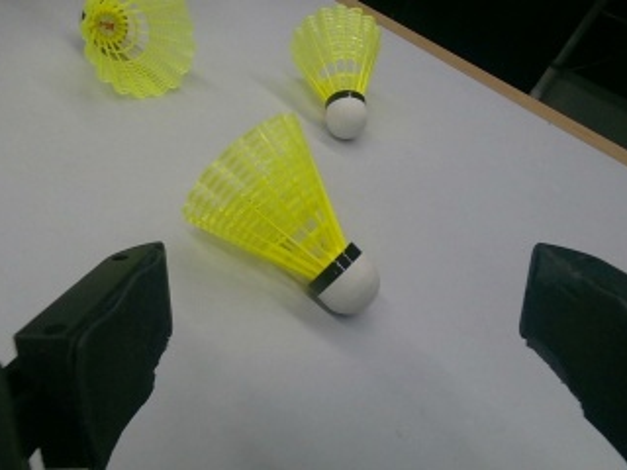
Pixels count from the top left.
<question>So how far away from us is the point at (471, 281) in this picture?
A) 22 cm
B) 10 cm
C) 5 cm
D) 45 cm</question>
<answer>A) 22 cm</answer>
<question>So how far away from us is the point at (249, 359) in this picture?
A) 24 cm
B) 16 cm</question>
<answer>B) 16 cm</answer>
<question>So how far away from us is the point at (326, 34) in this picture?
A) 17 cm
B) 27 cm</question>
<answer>B) 27 cm</answer>
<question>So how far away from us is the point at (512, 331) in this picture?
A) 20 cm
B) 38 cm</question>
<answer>A) 20 cm</answer>
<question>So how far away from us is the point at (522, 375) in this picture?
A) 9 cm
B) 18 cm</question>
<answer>B) 18 cm</answer>
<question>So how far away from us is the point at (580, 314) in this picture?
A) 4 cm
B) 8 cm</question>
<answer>B) 8 cm</answer>
